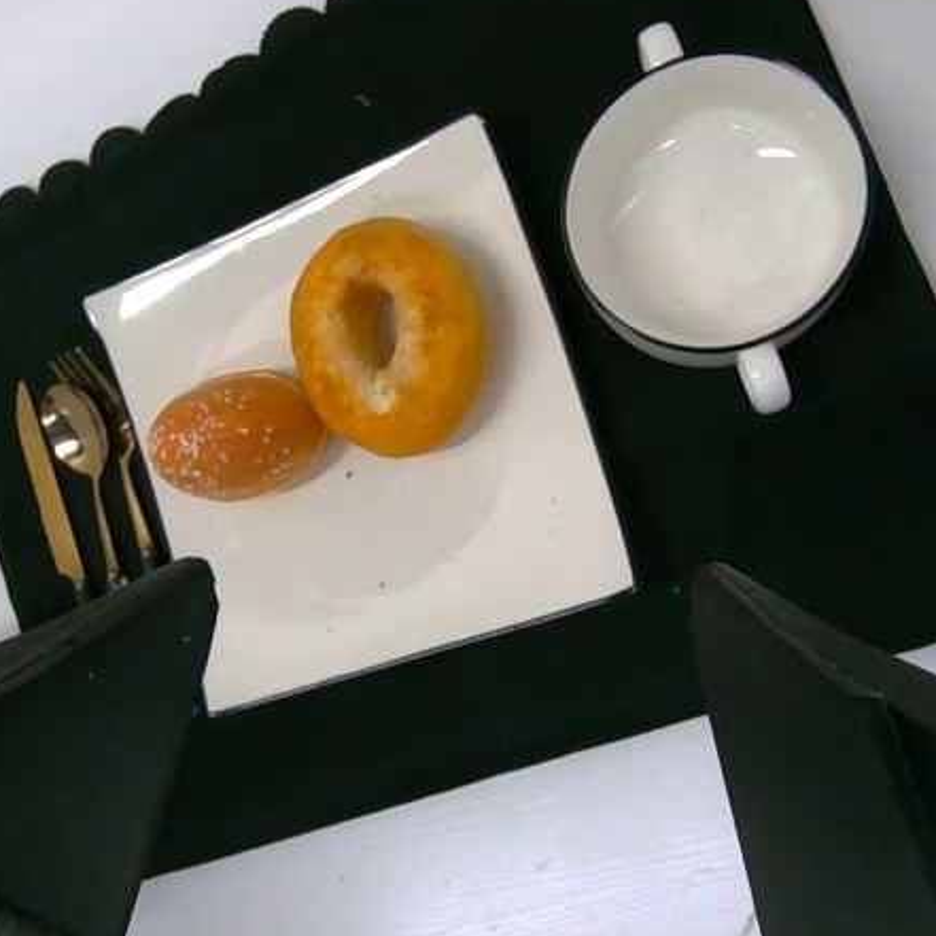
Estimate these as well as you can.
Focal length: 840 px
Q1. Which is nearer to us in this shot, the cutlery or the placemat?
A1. The placemat

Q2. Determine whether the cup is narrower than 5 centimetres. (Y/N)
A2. N

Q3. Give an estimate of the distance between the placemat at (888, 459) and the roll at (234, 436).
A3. 26.1 centimetres

